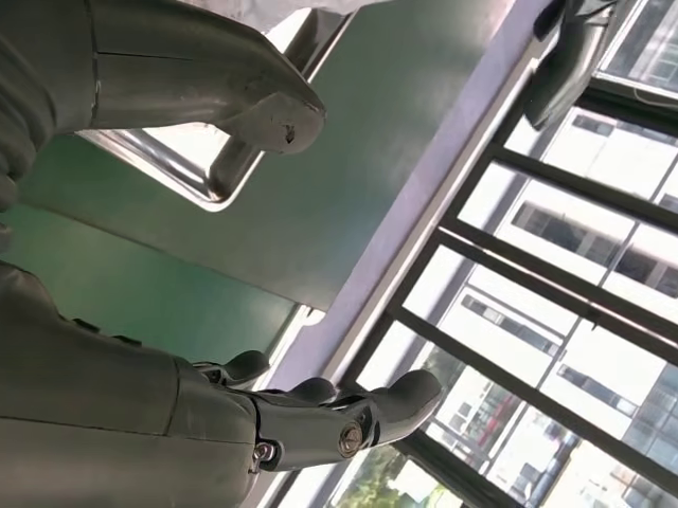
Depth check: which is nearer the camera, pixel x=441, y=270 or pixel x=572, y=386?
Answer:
pixel x=572, y=386
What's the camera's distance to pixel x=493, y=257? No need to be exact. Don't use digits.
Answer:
two hundred fifty-four centimetres
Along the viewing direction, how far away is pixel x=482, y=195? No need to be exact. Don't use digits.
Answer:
two hundred sixty-six centimetres
